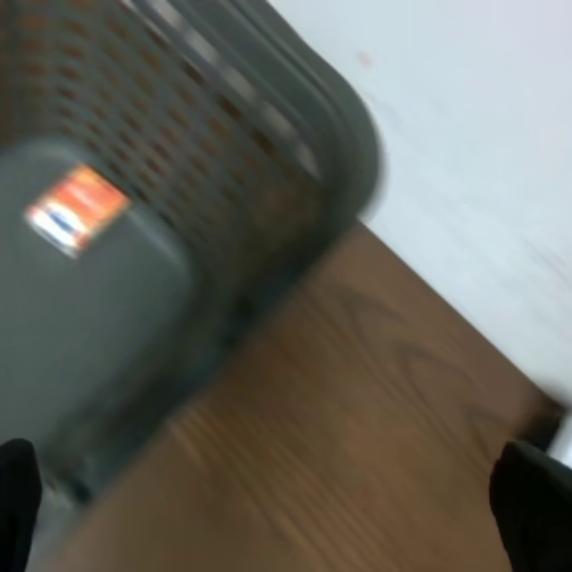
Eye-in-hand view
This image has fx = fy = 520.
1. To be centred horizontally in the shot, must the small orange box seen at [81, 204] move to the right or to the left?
right
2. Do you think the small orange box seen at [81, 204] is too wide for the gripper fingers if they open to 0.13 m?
no
